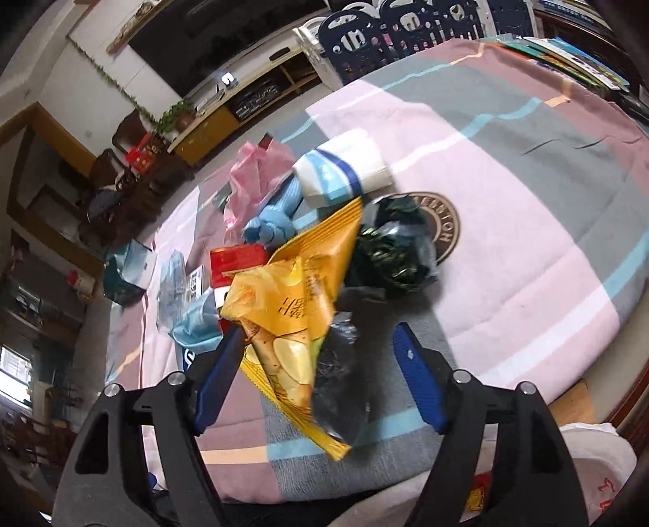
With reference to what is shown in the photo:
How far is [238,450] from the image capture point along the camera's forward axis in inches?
6.54

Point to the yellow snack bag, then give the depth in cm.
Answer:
[298,300], 13.6 cm

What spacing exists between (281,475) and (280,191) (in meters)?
0.282

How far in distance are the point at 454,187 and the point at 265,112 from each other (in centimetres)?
224.9

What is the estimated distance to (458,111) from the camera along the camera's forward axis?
227 mm

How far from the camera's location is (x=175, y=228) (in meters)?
0.440

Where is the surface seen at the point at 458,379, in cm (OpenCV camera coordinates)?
(4.7, 4.0, 6.9)

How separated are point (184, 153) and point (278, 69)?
111.6cm

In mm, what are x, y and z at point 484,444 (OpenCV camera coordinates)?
(97, 108, 94)

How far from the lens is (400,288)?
0.488 ft

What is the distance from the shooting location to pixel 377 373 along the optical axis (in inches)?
6.07

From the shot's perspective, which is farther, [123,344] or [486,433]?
[123,344]

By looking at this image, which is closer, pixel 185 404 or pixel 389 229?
pixel 185 404

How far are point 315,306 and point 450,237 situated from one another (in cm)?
11.9

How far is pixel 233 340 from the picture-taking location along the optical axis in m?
0.098

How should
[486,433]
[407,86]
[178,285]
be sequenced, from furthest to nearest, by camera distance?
[407,86] → [178,285] → [486,433]

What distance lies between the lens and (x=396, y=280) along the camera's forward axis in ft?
0.484

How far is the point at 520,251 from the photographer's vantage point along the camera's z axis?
13.8 cm
